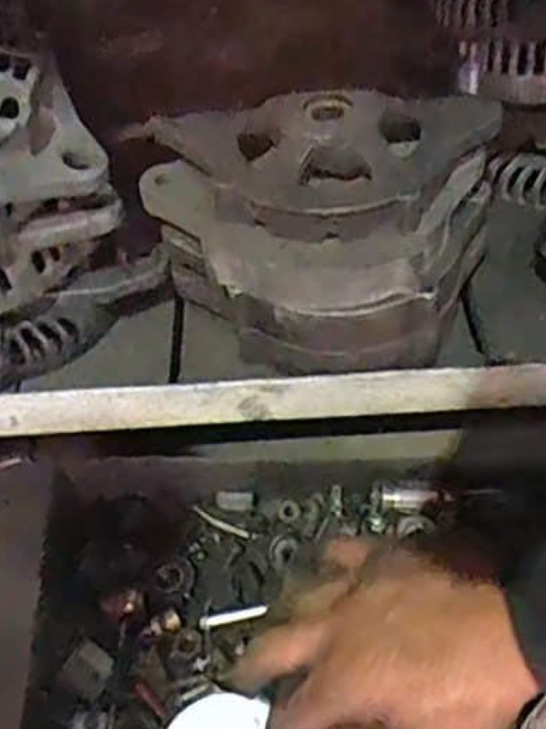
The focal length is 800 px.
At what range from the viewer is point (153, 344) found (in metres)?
0.492

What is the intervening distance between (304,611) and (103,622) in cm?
15.1

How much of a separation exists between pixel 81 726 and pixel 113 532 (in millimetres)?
116

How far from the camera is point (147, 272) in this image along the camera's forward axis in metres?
0.476

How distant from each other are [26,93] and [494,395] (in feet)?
0.970

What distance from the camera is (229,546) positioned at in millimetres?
525

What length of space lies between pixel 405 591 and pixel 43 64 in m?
0.310

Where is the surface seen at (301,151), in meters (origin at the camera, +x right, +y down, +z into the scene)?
(0.014, -0.108, 0.399)

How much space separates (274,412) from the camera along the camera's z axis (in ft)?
1.536

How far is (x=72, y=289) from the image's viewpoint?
0.470 m

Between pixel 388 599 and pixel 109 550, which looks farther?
pixel 109 550

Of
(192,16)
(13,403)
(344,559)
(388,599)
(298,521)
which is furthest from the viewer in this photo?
(192,16)

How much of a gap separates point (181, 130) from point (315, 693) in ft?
0.962

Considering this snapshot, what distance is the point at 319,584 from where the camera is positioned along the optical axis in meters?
0.409

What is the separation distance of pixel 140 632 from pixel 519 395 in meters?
0.263

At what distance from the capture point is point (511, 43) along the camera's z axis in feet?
1.585

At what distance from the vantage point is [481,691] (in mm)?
339

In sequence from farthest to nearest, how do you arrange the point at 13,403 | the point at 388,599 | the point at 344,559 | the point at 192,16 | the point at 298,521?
the point at 192,16 → the point at 298,521 → the point at 13,403 → the point at 344,559 → the point at 388,599

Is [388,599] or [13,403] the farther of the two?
[13,403]

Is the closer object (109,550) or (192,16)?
(109,550)

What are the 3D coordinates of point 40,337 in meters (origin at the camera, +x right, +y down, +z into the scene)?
(-0.137, -0.016, 0.475)

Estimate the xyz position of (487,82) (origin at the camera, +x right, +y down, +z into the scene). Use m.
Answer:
(0.141, -0.186, 0.510)

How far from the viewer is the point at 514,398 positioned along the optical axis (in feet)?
1.495
